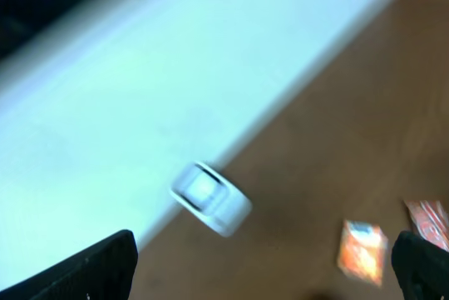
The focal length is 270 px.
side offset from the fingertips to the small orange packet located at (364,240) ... right: 17 centimeters
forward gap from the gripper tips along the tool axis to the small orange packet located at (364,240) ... 26 centimeters
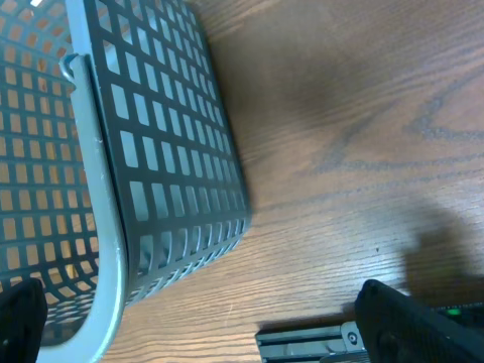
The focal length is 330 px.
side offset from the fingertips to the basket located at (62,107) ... left: 19 centimeters
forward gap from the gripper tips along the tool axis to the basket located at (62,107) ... 38 centimeters
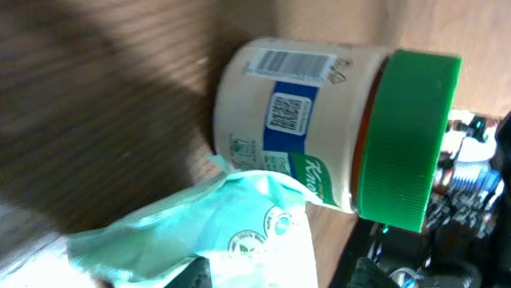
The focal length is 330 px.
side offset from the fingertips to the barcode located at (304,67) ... right: 1 centimeter
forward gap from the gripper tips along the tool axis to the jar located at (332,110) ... 3 centimeters
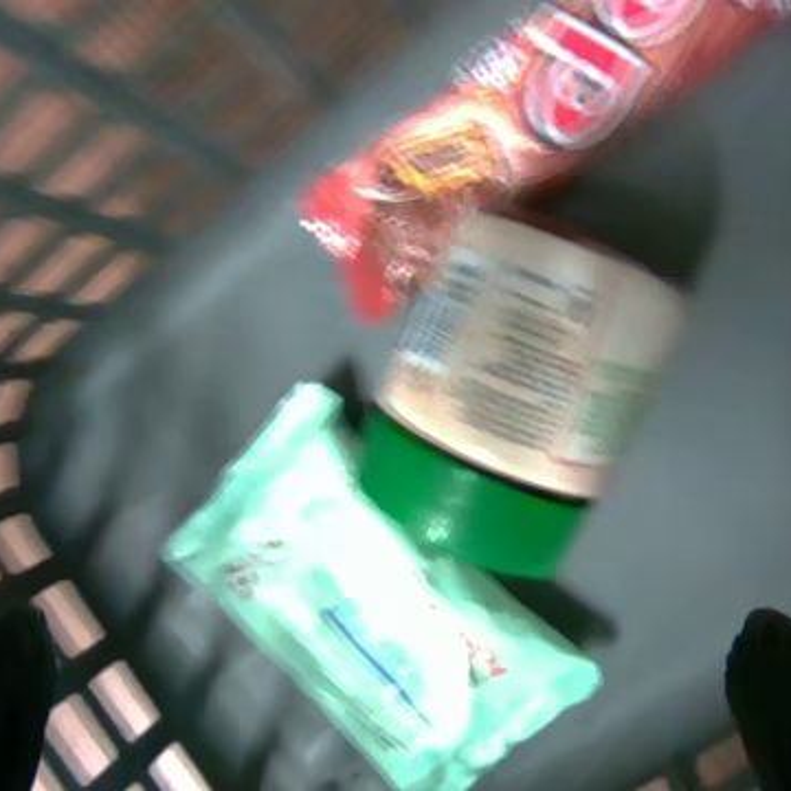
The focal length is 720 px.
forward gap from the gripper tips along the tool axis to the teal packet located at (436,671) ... 9 centimeters
